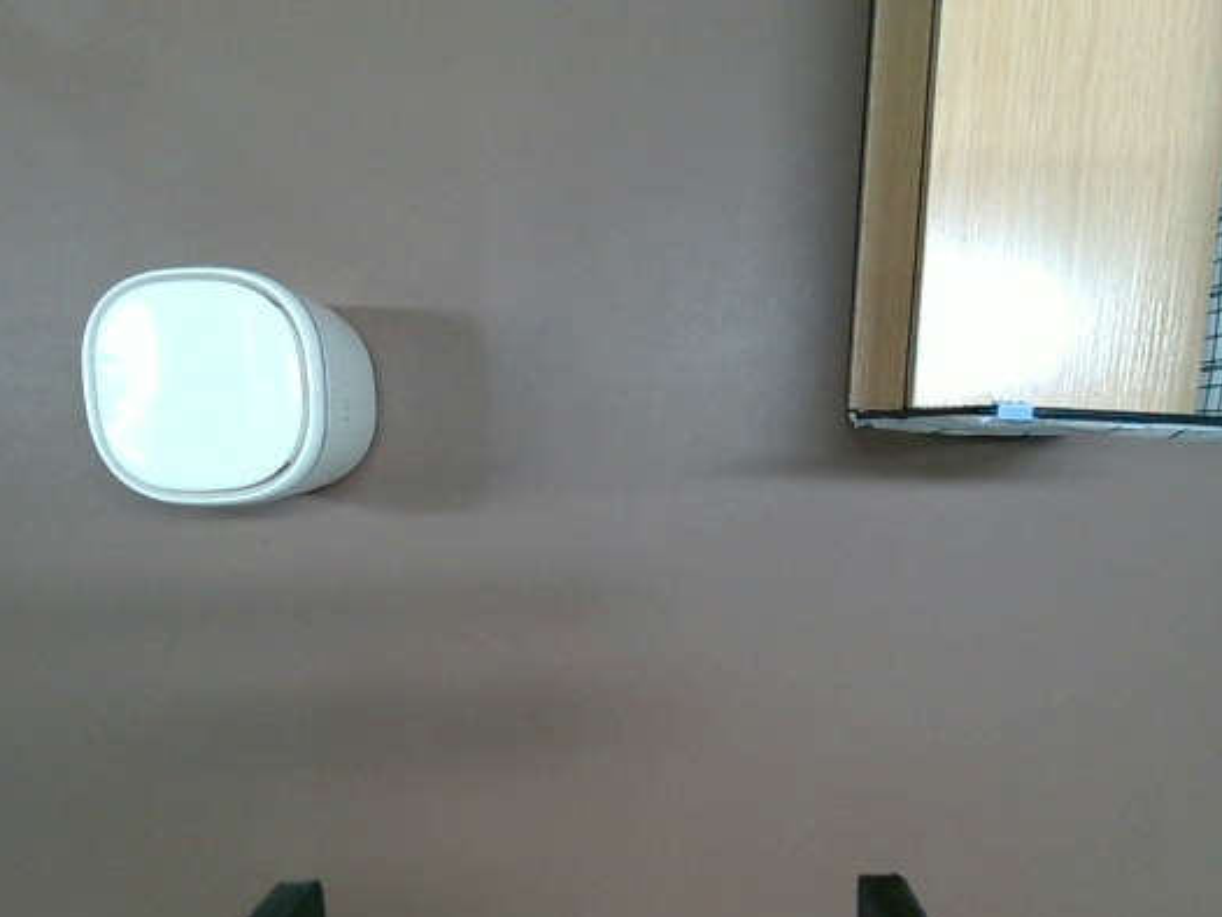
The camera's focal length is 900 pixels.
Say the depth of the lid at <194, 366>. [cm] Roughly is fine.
49 cm
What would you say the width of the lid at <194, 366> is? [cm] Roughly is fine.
12 cm
